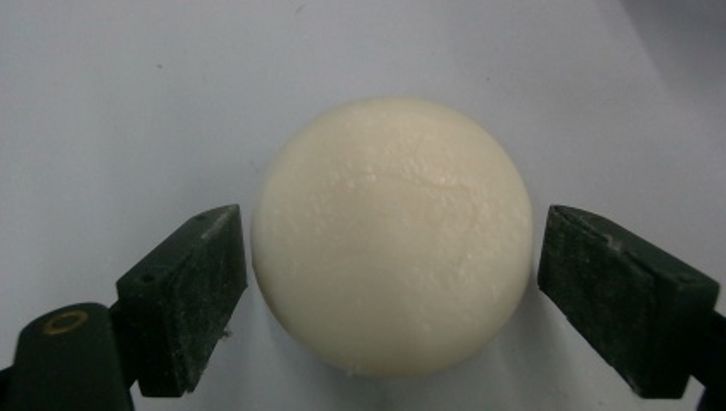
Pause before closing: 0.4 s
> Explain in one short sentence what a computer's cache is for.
A cache keeps frequently used data close at hand so that it can be accessed faster.
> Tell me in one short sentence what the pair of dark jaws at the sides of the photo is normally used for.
They are normally used for gripping and picking up objects.
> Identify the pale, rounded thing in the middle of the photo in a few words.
A cream-white, ball-like object
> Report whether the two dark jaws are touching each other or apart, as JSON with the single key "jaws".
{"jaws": "apart"}
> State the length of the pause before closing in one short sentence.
The pause before closing is 0.4 s.
> The point at <305, 240>: more than 20 cm from the lens or not?
nope
> Going by depth from the camera, is the cream-white ball located at <392, 235> the nearer one relative to the point at <708, 112>?
yep
> which one closer to camera, the point at <293, 228> or the point at <113, 256>?
point at <293, 228>
